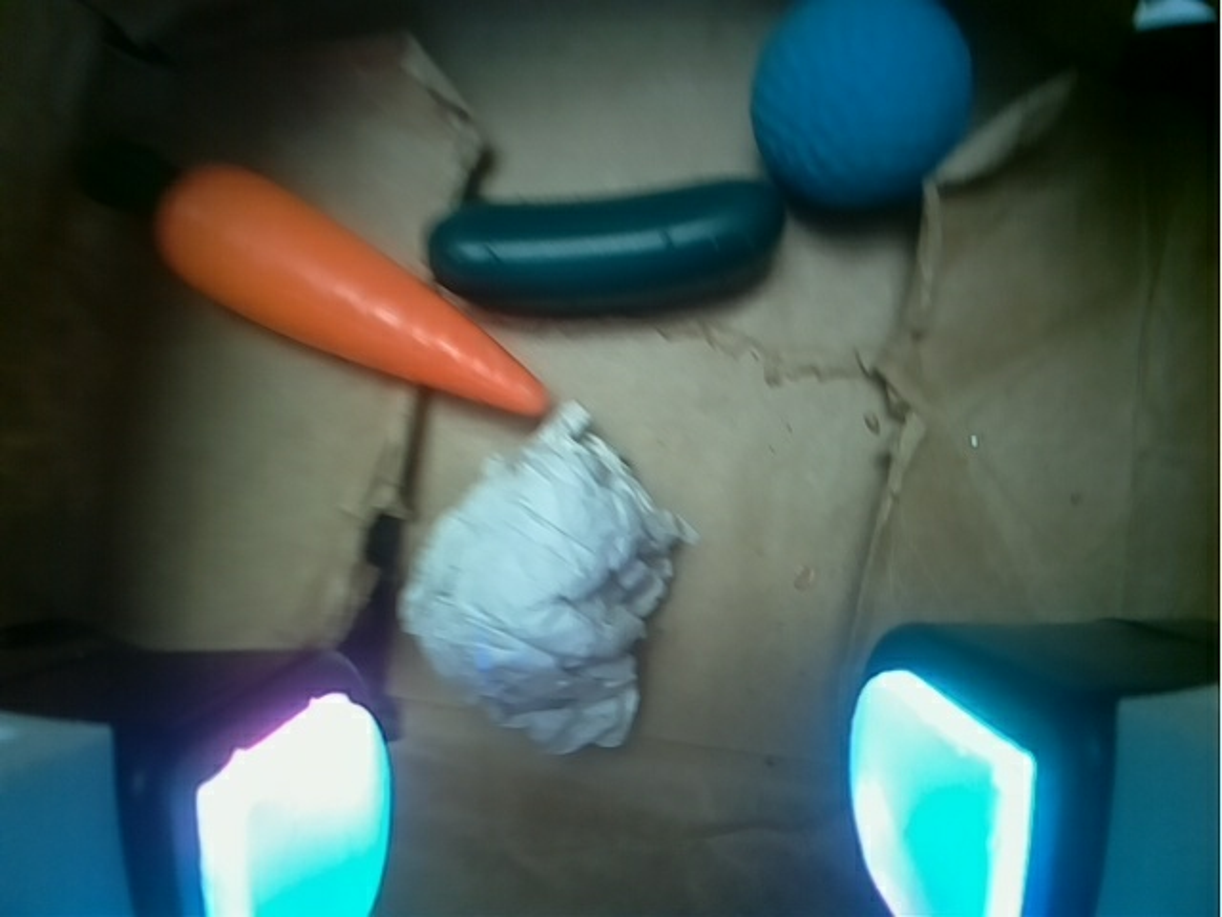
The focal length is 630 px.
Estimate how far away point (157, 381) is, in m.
0.16
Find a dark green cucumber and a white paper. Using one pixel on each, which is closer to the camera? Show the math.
Dark green cucumber: pixel (608, 241), depth: about 12.2 cm
White paper: pixel (543, 585), depth: about 9.7 cm
Comparison: 9.7 < 12.2
Closer to the camera: white paper
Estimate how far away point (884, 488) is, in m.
0.13
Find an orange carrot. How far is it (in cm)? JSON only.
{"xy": [337, 287], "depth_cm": 12.6}
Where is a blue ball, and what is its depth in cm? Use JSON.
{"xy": [860, 96], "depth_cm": 10.5}
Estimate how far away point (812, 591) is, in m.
0.13
